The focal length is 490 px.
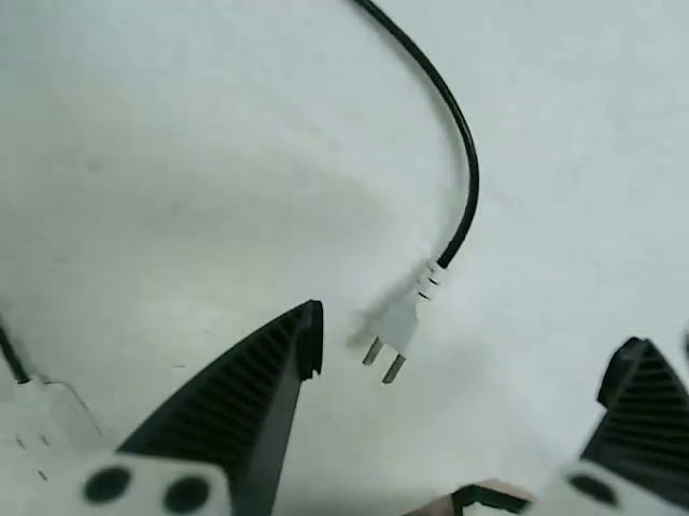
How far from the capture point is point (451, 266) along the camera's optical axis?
0.677 ft

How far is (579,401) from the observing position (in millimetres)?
235

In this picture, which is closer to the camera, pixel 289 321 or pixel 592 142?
pixel 289 321

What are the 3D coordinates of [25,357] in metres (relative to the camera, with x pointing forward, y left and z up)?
(0.248, 0.159, -0.054)

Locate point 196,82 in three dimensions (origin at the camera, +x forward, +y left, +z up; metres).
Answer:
(0.175, 0.051, 0.061)

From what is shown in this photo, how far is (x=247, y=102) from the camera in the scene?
17.7cm

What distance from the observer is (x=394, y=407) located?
0.24 metres

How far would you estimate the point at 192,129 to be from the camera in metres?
0.18

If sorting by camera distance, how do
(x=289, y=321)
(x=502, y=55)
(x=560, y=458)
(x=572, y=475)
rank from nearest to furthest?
(x=572, y=475)
(x=289, y=321)
(x=502, y=55)
(x=560, y=458)

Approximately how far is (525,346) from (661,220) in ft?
0.25

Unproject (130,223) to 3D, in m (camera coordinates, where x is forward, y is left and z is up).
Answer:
(0.205, 0.087, 0.012)

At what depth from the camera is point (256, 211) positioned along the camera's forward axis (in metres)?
0.20

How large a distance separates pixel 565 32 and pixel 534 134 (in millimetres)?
34

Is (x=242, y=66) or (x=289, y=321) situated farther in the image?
(x=242, y=66)

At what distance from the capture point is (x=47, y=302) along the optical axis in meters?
0.23

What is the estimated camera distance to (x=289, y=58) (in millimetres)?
169

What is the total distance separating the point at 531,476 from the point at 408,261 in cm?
14.8

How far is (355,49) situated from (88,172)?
0.378 feet

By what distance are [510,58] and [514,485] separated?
22.1 cm

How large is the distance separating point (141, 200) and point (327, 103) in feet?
0.28

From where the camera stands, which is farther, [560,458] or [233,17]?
[560,458]

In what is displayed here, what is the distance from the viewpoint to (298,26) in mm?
164

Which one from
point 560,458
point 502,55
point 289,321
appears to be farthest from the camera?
point 560,458
